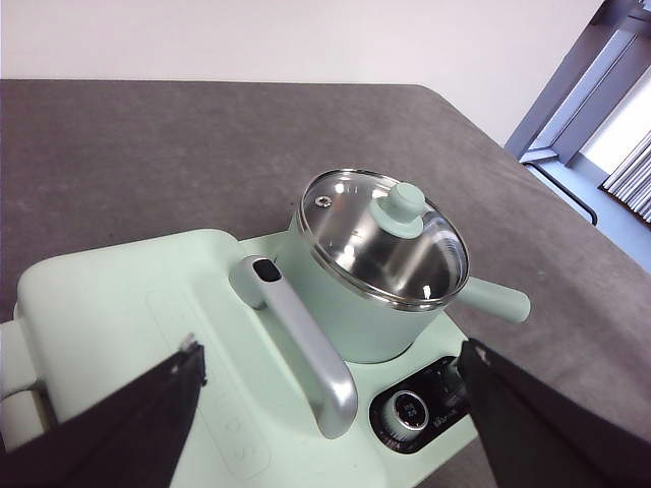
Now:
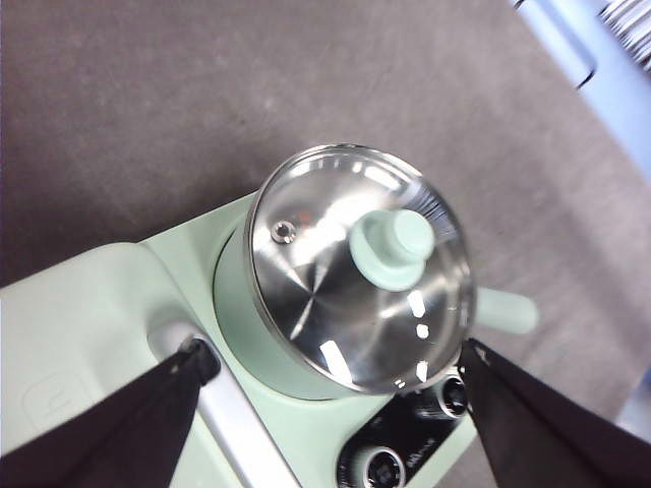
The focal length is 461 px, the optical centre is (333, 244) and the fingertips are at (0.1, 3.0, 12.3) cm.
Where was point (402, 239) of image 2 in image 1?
[402, 193]
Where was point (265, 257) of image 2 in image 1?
[313, 213]
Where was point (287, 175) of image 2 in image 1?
[324, 180]
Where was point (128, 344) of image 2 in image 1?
[216, 279]
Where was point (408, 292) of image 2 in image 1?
[419, 241]
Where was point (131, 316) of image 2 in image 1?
[218, 265]
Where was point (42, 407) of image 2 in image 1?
[158, 304]
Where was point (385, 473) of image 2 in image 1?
[411, 409]
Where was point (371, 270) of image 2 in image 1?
[387, 224]
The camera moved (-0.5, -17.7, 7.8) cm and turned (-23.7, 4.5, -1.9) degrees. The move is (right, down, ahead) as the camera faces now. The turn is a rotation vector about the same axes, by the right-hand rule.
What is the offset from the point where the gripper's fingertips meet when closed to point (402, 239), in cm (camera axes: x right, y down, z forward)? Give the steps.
Match in image 1: (402, 193)
Lens distortion: small
Without the rotation = (402, 193) rotated by (23.7, -4.5, 1.9) degrees = (377, -19)
Disparity in y = -19 - 239 = -258 px
Pixels from centre = -19 - 244 = -263 px
Depth = (focal length × move down - pixels from centre × move ahead) / disparity = (461 × (-17.7) - (-263) × 7.8) / (-258) = (-8159.7 - (-2051.4)) / (-258) = -6108.3 / (-258) = 23.7 cm
Right of the camera = (x - centre x) × depth / focal length = (402 - 333) × 23.7 / 461 = 3.5 cm
Down from the camera = (y - centre y) × depth / focal length = (239 - 244) × 23.7 / 461 = -0.3 cm
From the fingertips = (right, down, depth) - fingertips = (3.5, -0.3, 23.7) - (0.1, 3.0, 12.3) = (3.4, -3.3, 11.4) cm
If I closed now, would that point be between the fingertips? no
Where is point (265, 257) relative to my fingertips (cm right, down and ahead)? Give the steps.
Match in image 1: (313, 213)
Lens distortion: small
Without the rotation = (313, 213) rotated by (23.7, -4.5, 1.9) degrees = (276, 1)
Disparity in y = 1 - 257 = -256 px
Pixels from centre = 1 - 244 = -243 px
Depth = (focal length × move down - pixels from centre × move ahead) / disparity = (461 × (-17.7) - (-243) × 7.8) / (-256) = (-8159.7 - (-1895.4)) / (-256) = -6264.3 / (-256) = 24.5 cm
Right of the camera = (x - centre x) × depth / focal length = (265 - 333) × 24.5 / 461 = -3.6 cm
Down from the camera = (y - centre y) × depth / focal length = (257 - 244) × 24.5 / 461 = 0.7 cm
From the fingertips = (right, down, depth) - fingertips = (-3.6, 0.7, 24.5) - (0.1, 3.0, 12.3) = (-3.7, -2.3, 12.2) cm
If I closed now, would that point be between the fingertips? no
